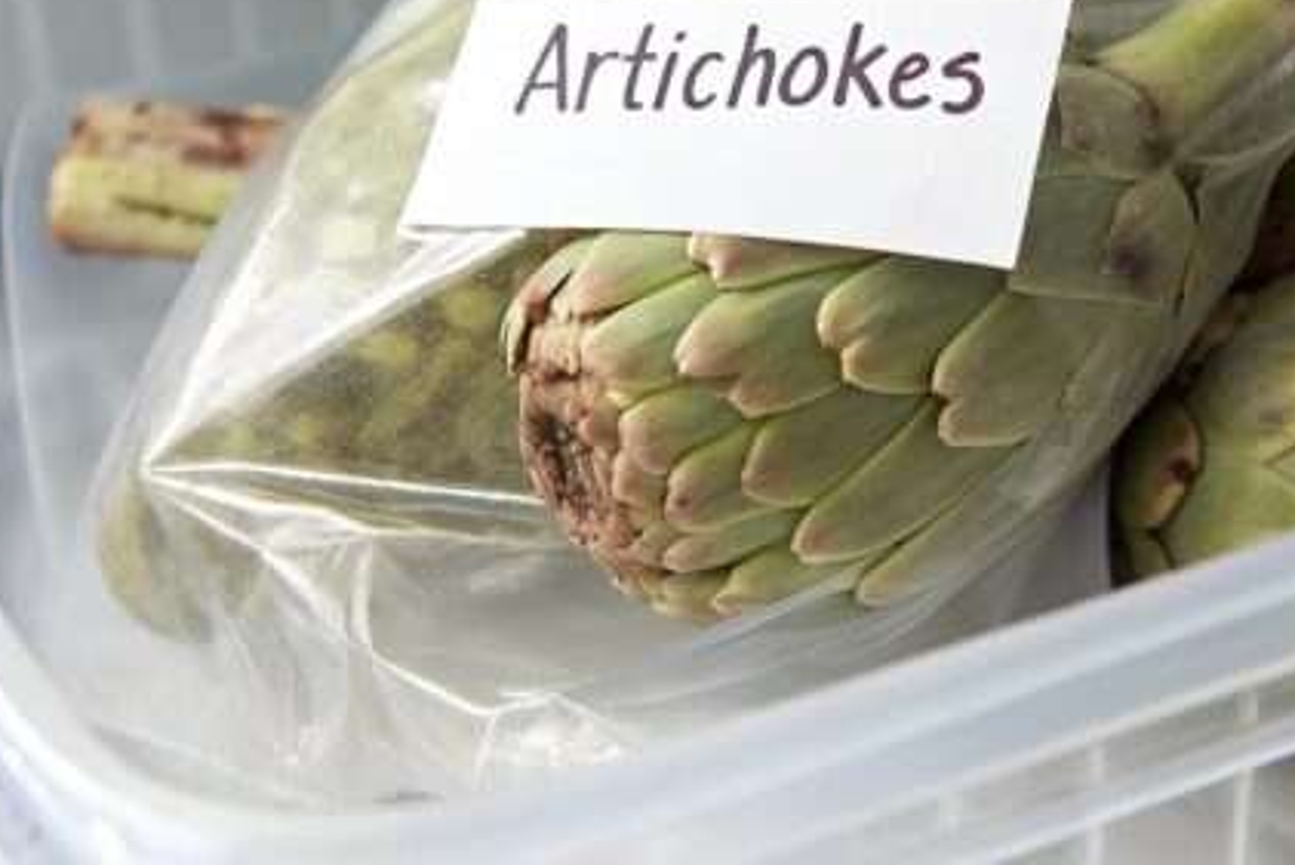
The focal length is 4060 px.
The depth at the spot at (681, 146) is 25.8 inches.
From the artichoke at (896, 352) to the white paper label at (755, 115) it is 1.9 inches.
The distance between the lens and the white paper label is 25.9 inches.
The artichoke at (896, 352) sits 25.2 inches from the camera.
For the spot at (189, 53) versus the artichoke stem at (1228, 26), closer to the camera is the artichoke stem at (1228, 26).
The 3D distance between the plastic bag over produce at (752, 358) and the spot at (835, 170) comes to 1.4 inches.
From the lens, the plastic bag over produce at (752, 358) is about 24.8 inches away.
In this image, the depth of the spot at (835, 170) is roughly 25.5 inches.
